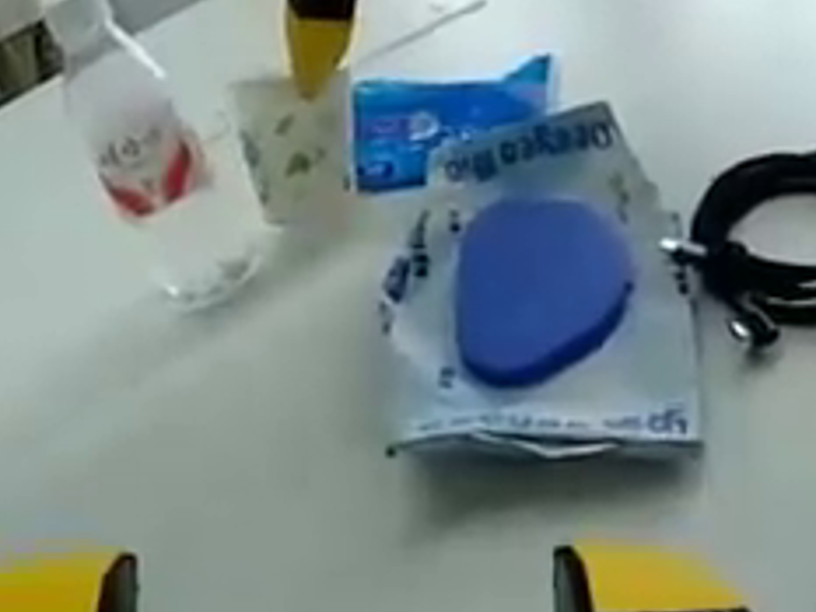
nearer the camera, the blue-and-white packet located at (628, 396) or the blue tissue pack located at (404, 117): the blue-and-white packet
depth at the cup located at (295, 141): 15 inches
the cup located at (295, 141) width (real): 2 inches
dist the cup located at (295, 141) to the blue tissue pack located at (404, 117): 4 inches
